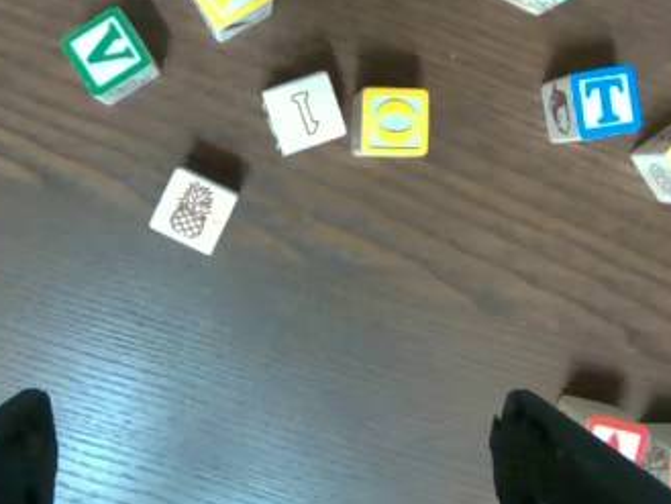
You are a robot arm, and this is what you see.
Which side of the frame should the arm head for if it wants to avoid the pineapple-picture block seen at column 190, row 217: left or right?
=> right
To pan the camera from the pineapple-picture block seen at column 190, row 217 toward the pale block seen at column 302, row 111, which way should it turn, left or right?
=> right
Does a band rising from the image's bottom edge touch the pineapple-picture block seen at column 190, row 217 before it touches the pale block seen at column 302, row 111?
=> yes
